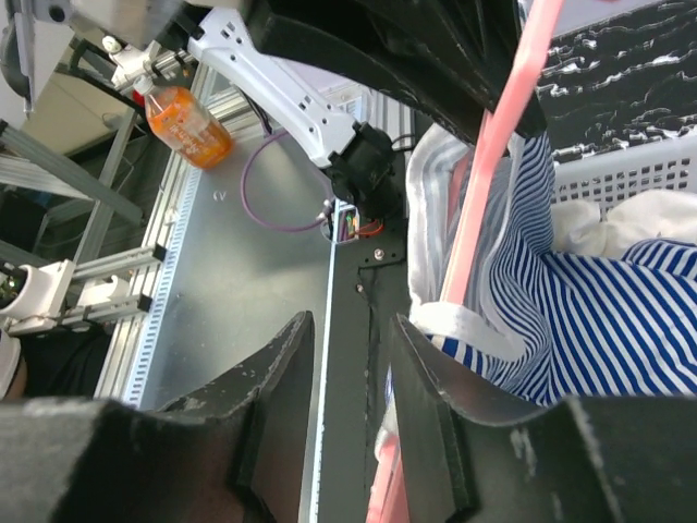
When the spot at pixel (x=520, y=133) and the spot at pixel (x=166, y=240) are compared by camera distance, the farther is the spot at pixel (x=166, y=240).
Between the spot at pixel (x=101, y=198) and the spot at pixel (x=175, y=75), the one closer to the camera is the spot at pixel (x=175, y=75).
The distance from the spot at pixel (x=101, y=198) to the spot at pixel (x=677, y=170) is 2533 mm.
